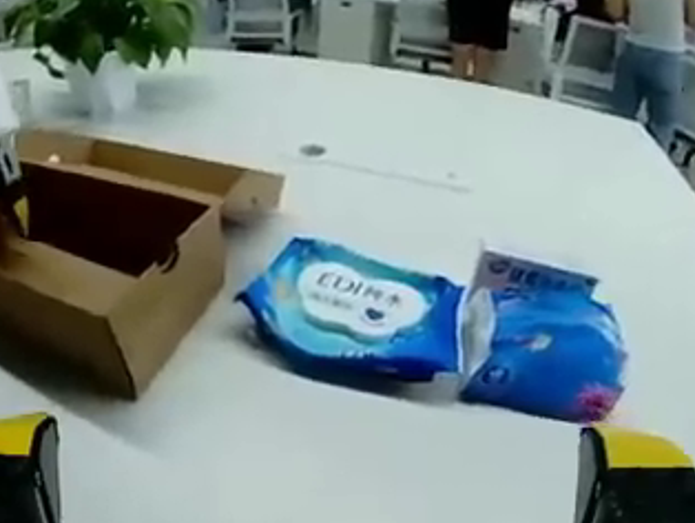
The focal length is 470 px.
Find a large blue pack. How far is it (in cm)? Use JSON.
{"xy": [335, 309], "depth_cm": 37.4}
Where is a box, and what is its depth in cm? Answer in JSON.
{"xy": [113, 271], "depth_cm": 44.3}
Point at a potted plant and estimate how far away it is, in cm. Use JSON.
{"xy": [109, 21], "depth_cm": 73.2}
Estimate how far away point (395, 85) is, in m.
1.062
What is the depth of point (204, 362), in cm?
36.0
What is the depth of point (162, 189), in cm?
41.7
